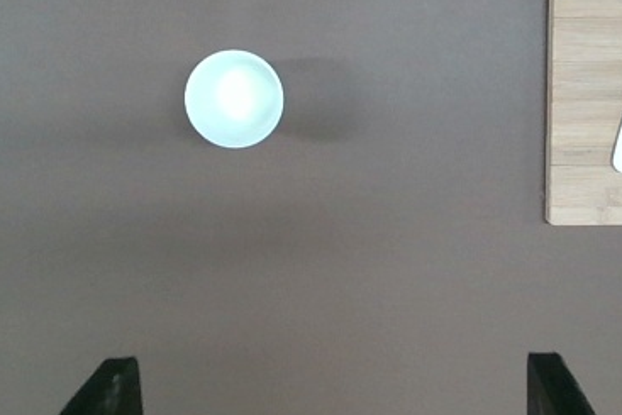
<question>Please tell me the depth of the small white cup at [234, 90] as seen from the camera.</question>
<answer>I'd estimate 50.8 cm.</answer>
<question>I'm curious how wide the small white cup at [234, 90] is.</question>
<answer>I'd say 7.5 cm.</answer>
